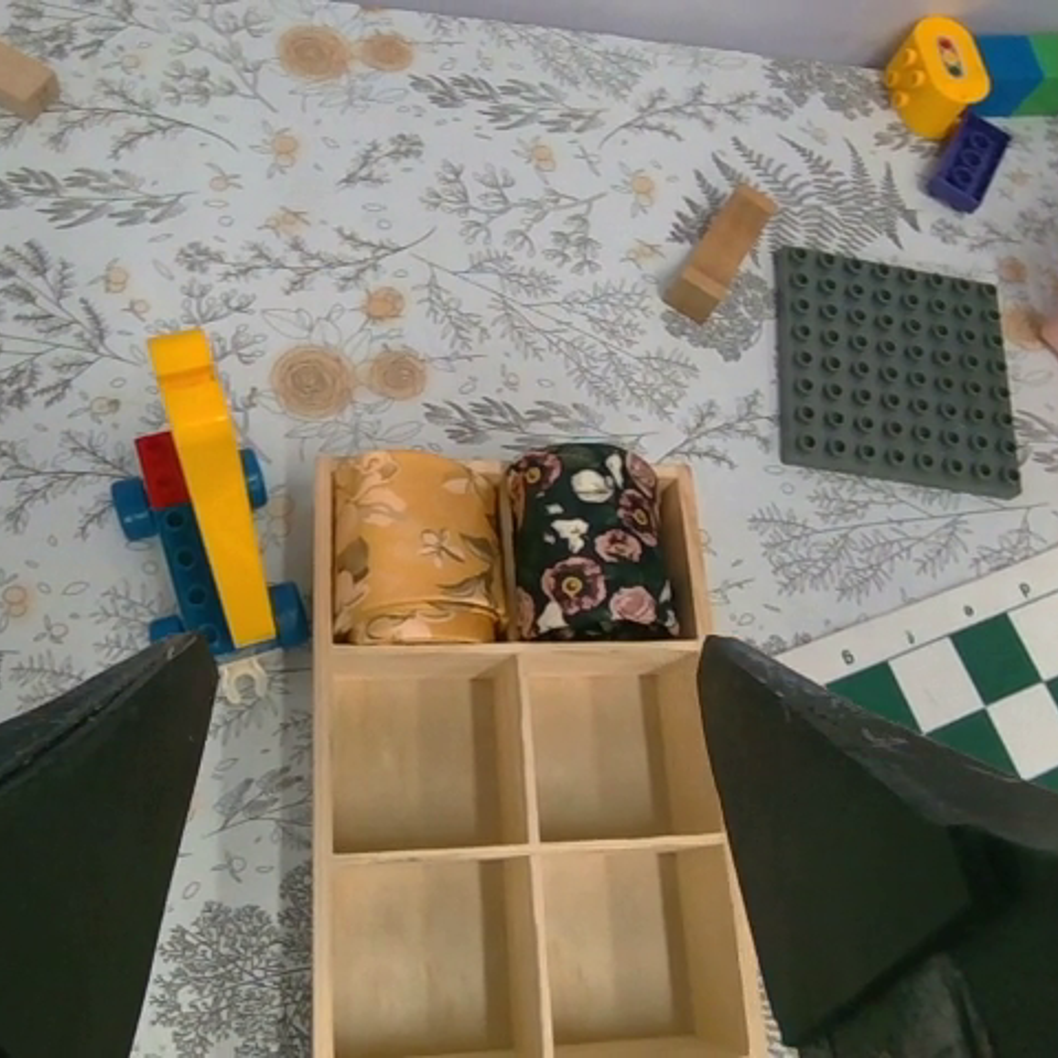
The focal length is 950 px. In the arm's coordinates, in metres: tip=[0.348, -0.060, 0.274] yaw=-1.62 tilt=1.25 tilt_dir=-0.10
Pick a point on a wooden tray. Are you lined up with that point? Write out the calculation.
Wooden tray: at (530, 931)
Spot straight below the gripper: (353, 813)
Gap right in the picture ≈ 0.064 m
Gap up in the picture ≈ -0.044 m
Picture right, in the arm's axes = (cos(yaw), sin(yaw)) = (cos(-1.62), sin(-1.62)) = (-0.049, -0.999)
Picture up, in the arm's axes = (-sin(yaw), cos(yaw)) = (0.999, -0.049)
Move = gap right × picture right + gap up × picture up = 0.064 × (-0.049, -0.999) + (-0.044) × (0.999, -0.049) = (-0.047, -0.062) m
New position = tip + move = (0.348, -0.060) + (-0.047, -0.062) = (0.301, -0.122) m
Length of the move = √((-0.047)² + (-0.062)²) = 0.078 m
Lined up (within 0.02 m)? 0.078 ≥ 0.02, so no
